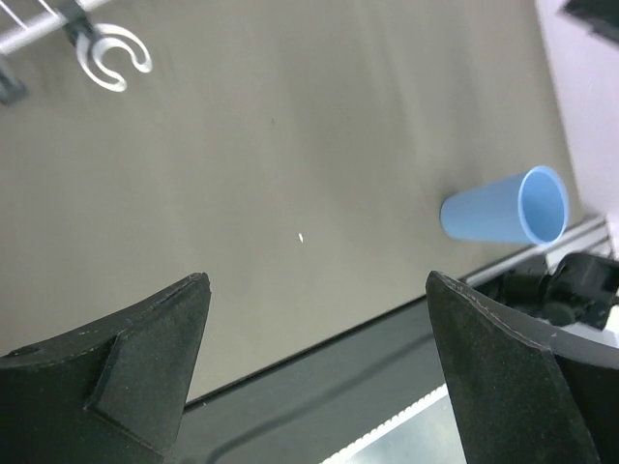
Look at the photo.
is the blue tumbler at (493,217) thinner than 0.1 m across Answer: Yes.
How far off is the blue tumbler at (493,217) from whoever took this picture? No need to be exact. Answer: 0.44 m.
